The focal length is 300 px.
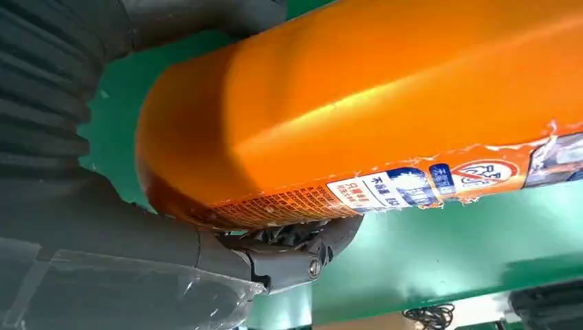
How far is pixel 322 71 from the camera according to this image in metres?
0.08

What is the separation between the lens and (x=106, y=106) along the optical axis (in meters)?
0.15

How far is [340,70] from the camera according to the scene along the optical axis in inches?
3.06

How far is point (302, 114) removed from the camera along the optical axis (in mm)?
83

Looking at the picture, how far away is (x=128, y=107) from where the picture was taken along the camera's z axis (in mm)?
153

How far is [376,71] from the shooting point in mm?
74

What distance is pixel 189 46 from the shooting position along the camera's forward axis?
12.9 centimetres

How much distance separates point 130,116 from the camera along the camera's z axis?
0.519 ft
